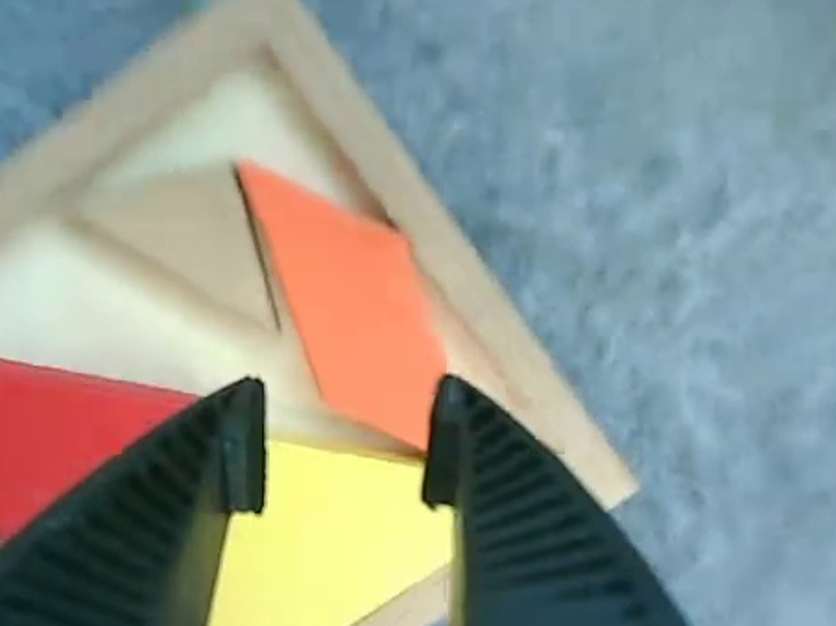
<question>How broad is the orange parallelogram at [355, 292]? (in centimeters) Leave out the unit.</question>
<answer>2.6</answer>
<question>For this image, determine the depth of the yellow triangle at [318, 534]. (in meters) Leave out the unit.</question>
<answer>0.162</answer>
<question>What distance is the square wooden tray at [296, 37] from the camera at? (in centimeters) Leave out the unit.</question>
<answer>15.5</answer>
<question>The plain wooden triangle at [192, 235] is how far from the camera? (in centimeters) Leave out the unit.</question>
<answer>16.3</answer>
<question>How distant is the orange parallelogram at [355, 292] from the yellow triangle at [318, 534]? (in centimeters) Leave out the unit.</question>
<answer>4.8</answer>
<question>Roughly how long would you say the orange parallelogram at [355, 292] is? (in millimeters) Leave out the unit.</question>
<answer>51</answer>
